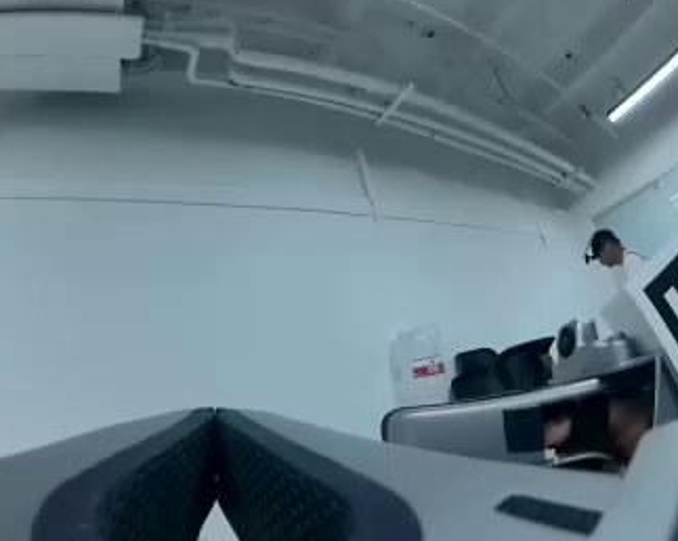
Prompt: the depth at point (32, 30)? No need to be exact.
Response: 0.8 metres.

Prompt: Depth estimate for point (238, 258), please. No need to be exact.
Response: 1.7 metres.

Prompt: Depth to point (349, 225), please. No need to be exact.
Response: 2.2 metres.

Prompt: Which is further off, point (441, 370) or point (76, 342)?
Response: Point (441, 370).

